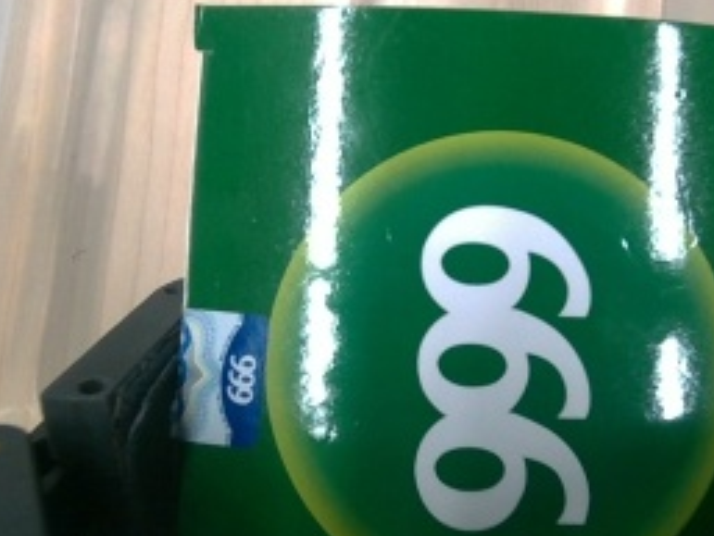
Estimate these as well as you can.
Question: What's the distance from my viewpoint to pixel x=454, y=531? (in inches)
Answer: It's roughly 2.7 in from the lens.

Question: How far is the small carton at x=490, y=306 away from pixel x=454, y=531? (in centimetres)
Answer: Approximately 2.7 cm.

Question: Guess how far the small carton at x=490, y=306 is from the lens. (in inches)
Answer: The small carton at x=490, y=306 sits about 2.8 in away.

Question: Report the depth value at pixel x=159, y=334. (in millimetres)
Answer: It's 77 mm away.

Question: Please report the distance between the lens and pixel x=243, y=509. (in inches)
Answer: Roughly 2.9 in from the viewpoint.

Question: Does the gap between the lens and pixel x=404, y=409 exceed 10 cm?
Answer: No

